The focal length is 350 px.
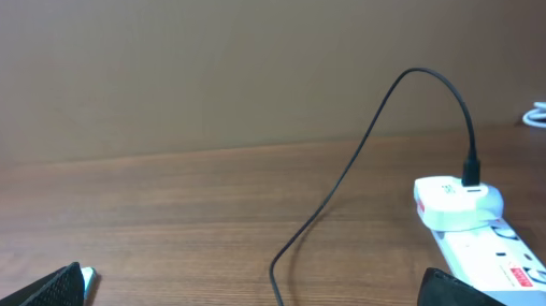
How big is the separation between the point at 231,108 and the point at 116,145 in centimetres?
25.2

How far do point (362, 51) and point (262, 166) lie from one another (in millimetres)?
243

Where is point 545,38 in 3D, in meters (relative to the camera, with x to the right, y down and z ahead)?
(0.398, -0.168, 0.534)

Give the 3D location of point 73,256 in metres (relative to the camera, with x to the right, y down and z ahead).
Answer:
(-0.249, 0.129, 0.416)

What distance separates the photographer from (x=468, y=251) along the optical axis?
0.314 m

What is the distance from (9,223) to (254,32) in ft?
1.590

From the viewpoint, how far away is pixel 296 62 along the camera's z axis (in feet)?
1.899

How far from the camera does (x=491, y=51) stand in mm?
547

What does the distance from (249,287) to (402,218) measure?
0.191 meters

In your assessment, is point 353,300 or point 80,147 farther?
point 80,147

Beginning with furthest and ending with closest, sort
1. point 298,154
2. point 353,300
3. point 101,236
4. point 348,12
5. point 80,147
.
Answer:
point 80,147 → point 298,154 → point 348,12 → point 101,236 → point 353,300

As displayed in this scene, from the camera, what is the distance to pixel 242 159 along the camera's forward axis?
60.4 centimetres

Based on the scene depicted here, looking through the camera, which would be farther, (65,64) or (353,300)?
(65,64)

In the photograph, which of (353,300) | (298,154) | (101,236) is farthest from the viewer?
(298,154)

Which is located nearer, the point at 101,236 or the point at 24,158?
the point at 101,236

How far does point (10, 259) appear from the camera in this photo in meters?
0.425

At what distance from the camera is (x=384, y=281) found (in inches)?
12.81

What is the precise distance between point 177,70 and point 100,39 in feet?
0.472

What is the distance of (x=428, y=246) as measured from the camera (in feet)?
1.179

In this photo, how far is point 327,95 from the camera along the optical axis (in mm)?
598

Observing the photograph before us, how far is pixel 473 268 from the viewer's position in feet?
0.976

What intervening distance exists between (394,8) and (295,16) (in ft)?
0.488

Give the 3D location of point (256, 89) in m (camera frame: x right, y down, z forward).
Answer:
(-0.029, -0.109, 0.603)
